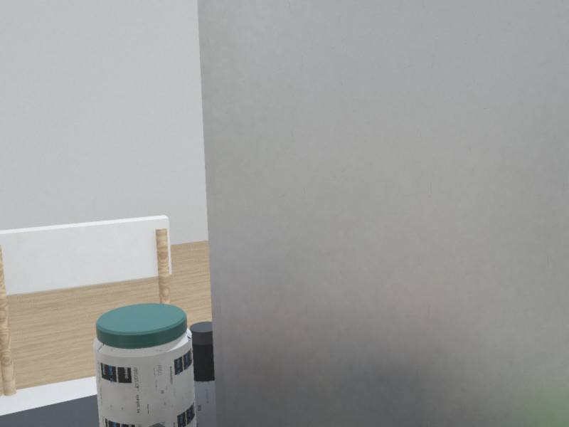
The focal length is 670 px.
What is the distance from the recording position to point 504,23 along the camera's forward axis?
44.1 centimetres

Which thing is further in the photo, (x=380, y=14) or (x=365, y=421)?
(x=365, y=421)

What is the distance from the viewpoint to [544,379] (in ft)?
1.586

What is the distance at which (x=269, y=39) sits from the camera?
46.0 centimetres

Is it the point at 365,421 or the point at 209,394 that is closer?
the point at 365,421

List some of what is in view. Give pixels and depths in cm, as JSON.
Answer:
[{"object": "jar", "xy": [144, 367], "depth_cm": 56.2}]

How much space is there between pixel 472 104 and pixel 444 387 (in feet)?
0.673

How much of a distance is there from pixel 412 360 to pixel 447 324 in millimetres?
37

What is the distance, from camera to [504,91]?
17.68 inches

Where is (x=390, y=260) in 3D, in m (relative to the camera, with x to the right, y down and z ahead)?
(0.075, 0.034, 0.480)

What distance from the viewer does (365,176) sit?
0.470 m

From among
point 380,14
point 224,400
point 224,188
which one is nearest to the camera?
point 380,14

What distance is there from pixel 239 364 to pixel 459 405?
16.6 cm

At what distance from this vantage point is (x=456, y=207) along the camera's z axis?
1.533 ft

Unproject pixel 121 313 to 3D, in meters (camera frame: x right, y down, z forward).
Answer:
(-0.147, 0.090, 0.608)

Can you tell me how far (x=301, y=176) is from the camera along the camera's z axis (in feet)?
1.560

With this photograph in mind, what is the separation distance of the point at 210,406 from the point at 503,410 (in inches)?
11.28

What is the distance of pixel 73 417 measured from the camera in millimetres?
726
